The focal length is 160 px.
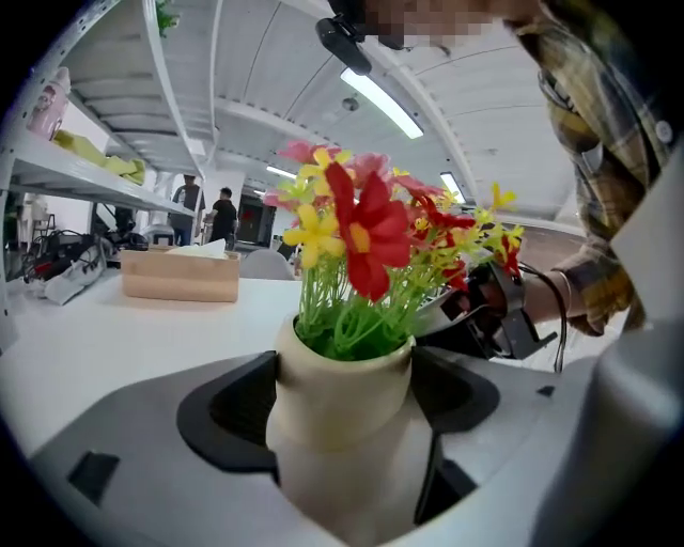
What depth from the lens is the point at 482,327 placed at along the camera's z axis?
0.147 m

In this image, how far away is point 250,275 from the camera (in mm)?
999

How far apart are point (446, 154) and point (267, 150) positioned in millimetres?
3683

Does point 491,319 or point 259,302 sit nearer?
point 491,319

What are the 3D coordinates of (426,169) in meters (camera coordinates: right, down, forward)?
(1.658, -2.100, 2.738)

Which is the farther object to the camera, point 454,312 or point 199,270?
point 199,270

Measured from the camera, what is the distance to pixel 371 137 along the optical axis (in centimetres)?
224.8

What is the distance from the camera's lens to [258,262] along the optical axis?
1037 millimetres

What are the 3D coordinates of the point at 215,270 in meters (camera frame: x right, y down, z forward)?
(-0.230, -0.004, 0.243)

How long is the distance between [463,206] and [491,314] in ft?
15.024

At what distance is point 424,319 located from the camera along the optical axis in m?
0.159

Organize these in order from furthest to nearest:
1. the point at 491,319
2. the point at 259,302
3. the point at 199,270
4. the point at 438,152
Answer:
1. the point at 438,152
2. the point at 259,302
3. the point at 199,270
4. the point at 491,319

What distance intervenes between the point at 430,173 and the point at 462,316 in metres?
3.820

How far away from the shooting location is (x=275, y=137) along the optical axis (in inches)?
97.97

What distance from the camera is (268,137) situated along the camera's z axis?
8.159 ft

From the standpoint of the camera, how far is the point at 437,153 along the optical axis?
2.161m

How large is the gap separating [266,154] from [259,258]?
146.71 inches
